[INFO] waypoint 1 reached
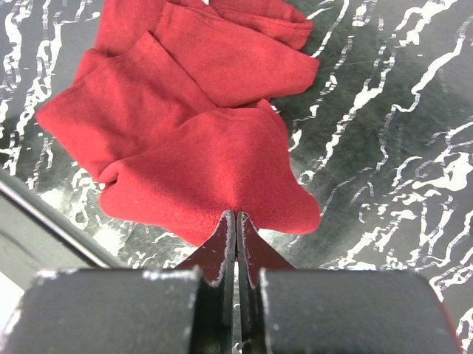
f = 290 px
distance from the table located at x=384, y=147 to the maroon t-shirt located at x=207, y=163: 8.3 in
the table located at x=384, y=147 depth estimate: 12.1 in
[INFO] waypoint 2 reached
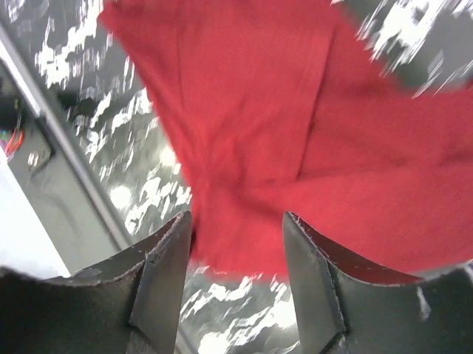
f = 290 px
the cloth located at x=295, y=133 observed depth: 13.3 in
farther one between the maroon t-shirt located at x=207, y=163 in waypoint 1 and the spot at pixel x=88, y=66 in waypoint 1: the spot at pixel x=88, y=66 in waypoint 1
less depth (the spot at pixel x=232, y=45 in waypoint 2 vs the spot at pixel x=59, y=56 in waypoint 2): the spot at pixel x=232, y=45 in waypoint 2
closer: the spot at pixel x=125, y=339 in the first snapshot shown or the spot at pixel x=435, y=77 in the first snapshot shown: the spot at pixel x=125, y=339 in the first snapshot shown
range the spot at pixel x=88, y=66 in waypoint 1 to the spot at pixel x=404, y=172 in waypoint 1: 14.3 in
